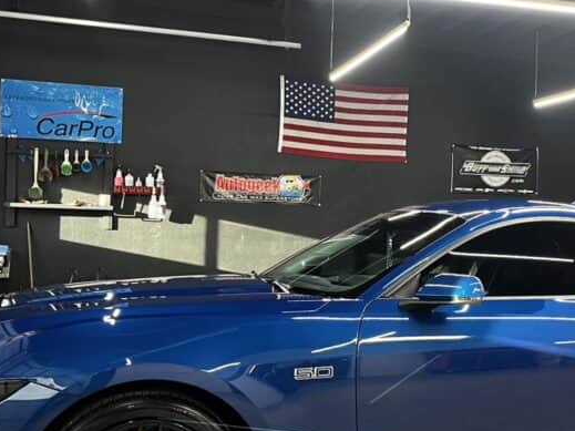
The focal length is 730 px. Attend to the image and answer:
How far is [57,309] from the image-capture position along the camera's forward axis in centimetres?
234

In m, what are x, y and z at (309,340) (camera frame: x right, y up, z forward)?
(0.07, -0.38, 2.24)

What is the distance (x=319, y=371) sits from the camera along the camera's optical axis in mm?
2224

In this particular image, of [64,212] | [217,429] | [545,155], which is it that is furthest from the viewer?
[545,155]

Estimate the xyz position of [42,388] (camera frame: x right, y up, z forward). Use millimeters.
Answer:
(-644, -461, 2060)

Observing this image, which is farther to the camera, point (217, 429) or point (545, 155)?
point (545, 155)

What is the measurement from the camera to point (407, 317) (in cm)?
233

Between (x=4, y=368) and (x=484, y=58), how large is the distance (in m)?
9.12

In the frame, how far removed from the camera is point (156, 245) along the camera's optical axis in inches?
347

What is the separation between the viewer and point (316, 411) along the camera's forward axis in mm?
2214

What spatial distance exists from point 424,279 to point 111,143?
6.86m

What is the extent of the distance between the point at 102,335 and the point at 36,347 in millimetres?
172

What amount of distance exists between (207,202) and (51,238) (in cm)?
177

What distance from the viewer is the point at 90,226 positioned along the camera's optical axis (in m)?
8.63

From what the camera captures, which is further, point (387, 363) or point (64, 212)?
point (64, 212)

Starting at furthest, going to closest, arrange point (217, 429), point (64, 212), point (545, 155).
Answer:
point (545, 155)
point (64, 212)
point (217, 429)

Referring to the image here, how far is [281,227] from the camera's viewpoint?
9234mm

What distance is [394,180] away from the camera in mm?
9674

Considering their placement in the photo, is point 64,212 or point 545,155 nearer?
point 64,212

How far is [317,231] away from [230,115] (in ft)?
5.86

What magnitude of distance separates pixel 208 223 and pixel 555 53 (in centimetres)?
551

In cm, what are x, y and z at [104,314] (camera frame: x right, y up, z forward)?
(-53, -29, 227)

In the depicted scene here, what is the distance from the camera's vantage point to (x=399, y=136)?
970 centimetres
